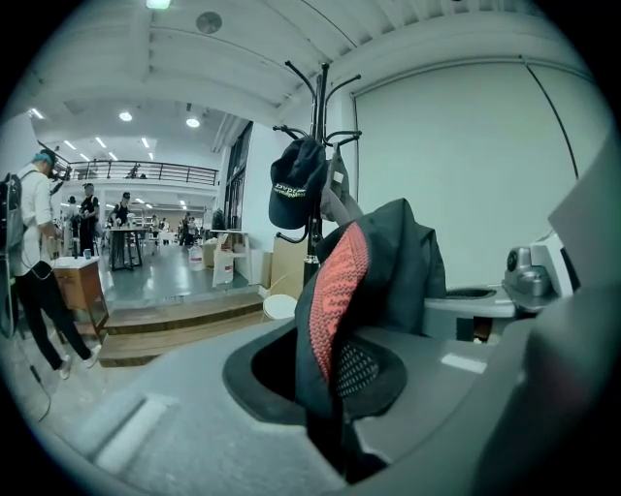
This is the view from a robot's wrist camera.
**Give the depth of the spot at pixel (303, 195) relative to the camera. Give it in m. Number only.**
0.367

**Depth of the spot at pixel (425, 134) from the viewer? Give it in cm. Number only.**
74.7

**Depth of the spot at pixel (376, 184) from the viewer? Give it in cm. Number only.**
107.9

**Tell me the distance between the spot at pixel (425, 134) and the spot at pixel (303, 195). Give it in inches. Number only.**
46.2

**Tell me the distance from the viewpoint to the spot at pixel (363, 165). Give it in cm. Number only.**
115.6

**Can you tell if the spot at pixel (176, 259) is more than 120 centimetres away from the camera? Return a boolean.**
true

